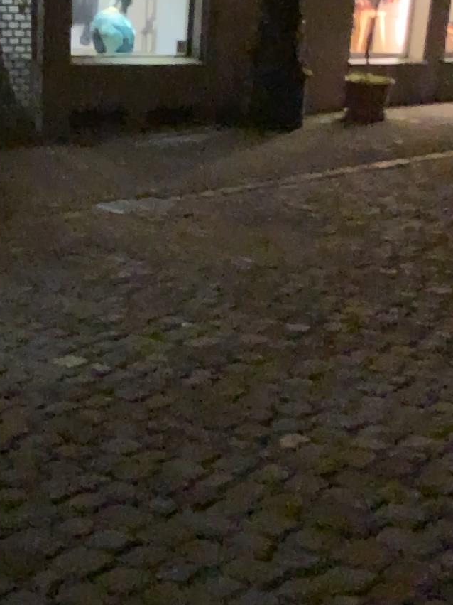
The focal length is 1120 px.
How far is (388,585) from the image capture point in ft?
8.74

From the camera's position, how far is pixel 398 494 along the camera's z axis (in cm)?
317

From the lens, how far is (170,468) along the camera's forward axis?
11.1ft

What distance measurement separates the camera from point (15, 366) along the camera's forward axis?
440cm

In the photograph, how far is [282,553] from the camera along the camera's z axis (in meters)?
2.82

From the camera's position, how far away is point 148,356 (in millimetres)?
4512

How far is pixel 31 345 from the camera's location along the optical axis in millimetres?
4672
